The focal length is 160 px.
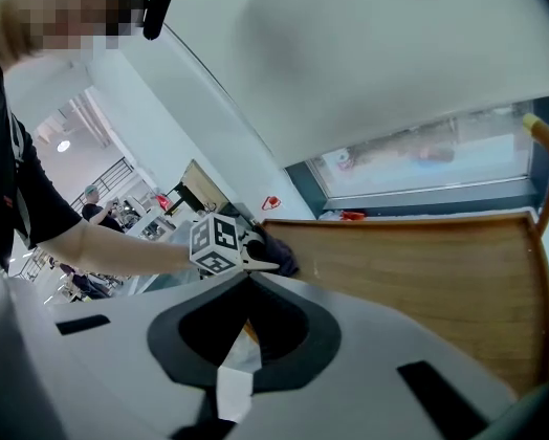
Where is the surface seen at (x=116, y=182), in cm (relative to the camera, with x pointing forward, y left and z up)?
(425.6, 605.4, 125.3)

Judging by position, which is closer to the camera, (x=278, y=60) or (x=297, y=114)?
(x=278, y=60)

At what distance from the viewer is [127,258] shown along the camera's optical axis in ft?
0.64

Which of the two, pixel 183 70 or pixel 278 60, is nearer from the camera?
pixel 278 60

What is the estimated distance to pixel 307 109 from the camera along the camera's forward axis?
377mm

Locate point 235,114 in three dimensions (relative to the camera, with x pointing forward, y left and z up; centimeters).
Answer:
(51.2, 14.4, 40.2)

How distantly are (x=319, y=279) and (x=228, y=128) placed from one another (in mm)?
553

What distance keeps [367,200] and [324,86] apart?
1.679 ft

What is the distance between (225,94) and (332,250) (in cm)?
63.1

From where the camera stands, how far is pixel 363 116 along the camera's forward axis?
0.32 meters

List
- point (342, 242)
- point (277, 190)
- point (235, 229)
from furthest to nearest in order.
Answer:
point (277, 190) → point (342, 242) → point (235, 229)

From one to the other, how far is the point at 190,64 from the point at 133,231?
1696 millimetres

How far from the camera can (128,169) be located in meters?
4.42

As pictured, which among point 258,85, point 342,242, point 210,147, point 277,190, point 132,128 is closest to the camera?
point 342,242

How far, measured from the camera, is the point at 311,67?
27.8 cm

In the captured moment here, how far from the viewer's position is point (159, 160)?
95.4 centimetres

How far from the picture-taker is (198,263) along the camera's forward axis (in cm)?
25.1

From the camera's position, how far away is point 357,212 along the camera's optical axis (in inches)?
26.64

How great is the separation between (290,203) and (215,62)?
0.64 meters

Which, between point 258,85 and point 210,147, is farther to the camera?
point 210,147

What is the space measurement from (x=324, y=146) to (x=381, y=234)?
300 mm

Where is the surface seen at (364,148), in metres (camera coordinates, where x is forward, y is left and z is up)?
(0.714, -0.466, 0.349)

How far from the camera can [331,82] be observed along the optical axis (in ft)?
0.94
